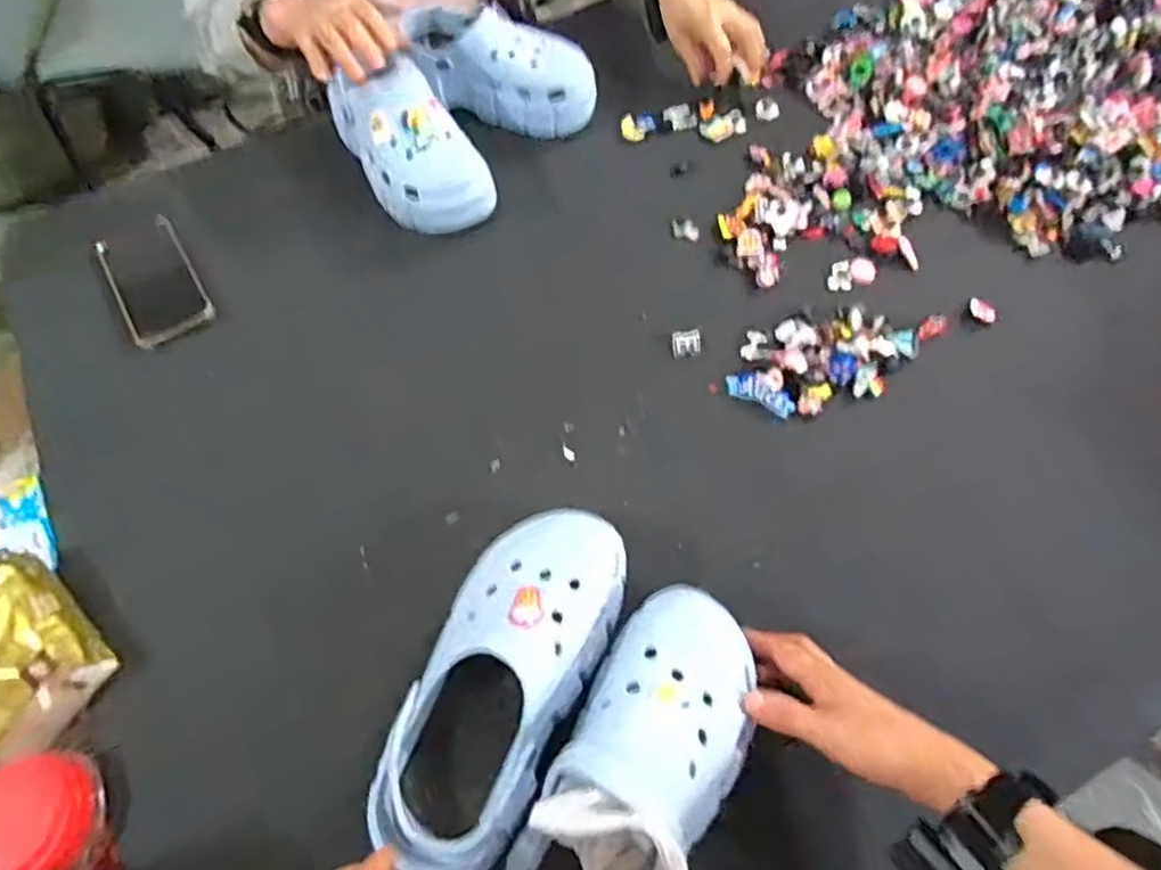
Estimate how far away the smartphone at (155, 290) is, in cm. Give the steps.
Opposite edges: (128, 228), (180, 338)
Actual size across the line of sight ≈ 12.7 cm
Apparent size = √((180 - 128)² + (338 - 228)²) = 122 px
Focal length ≈ 740 px
Depth = focal length · actual size / apparent size = 740 · 12.7 / 122 = 77.0 cm
